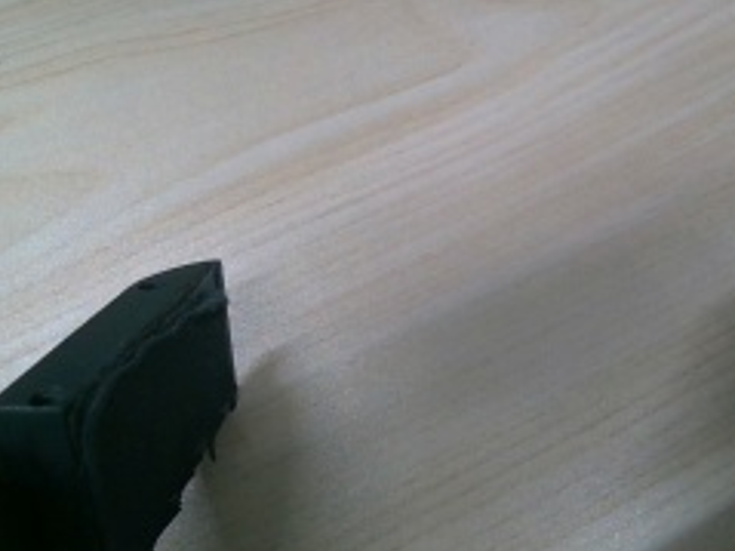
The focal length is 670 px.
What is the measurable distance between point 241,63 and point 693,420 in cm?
10.9

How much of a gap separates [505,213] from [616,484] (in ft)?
0.16

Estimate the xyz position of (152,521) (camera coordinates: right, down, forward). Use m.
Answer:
(-0.023, 0.027, 0.076)

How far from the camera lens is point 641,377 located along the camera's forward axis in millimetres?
102

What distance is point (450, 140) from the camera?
0.13 metres

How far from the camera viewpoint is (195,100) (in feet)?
0.45

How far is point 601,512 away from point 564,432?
0.041 ft

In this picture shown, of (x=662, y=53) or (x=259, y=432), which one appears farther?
(x=662, y=53)

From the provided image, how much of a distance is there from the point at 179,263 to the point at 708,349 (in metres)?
0.09

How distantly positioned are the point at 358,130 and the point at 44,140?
0.06 meters

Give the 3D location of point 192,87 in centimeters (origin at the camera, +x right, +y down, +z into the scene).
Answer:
(-3.4, -3.8, 13.8)

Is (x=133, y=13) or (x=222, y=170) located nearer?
(x=222, y=170)

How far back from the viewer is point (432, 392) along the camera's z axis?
105mm

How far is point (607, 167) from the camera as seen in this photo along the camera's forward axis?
120 mm

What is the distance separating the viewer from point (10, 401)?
6.6 centimetres

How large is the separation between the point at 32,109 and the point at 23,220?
26 millimetres

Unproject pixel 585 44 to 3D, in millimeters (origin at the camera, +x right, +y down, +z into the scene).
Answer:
(45, -48, 134)

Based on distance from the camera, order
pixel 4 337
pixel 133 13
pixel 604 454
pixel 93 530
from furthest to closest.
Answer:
pixel 133 13 > pixel 4 337 > pixel 604 454 > pixel 93 530

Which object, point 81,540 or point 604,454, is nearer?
point 81,540

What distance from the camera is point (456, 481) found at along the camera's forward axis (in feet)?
0.32

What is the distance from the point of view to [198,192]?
0.13m

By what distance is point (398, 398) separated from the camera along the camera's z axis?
0.345 feet

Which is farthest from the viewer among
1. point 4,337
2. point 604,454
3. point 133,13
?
point 133,13
